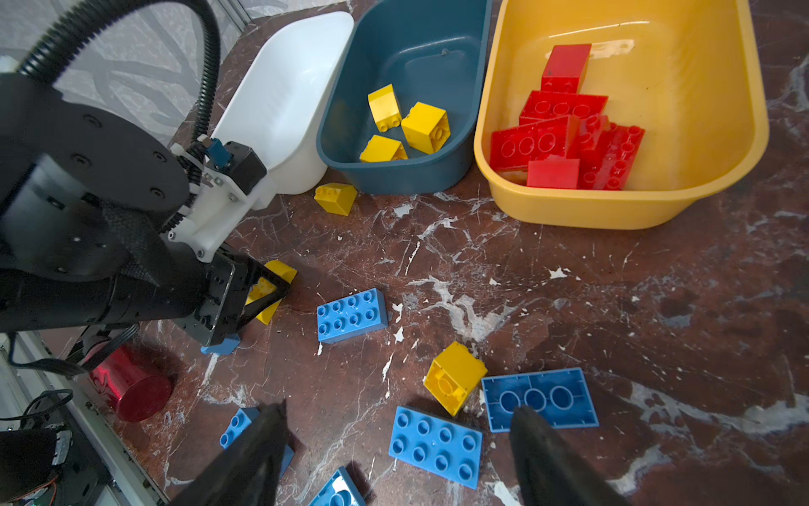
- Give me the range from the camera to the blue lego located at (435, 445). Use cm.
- 20.2 cm.
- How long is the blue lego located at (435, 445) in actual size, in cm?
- 6.3 cm.
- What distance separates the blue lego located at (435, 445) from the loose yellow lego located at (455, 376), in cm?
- 4.7 cm.
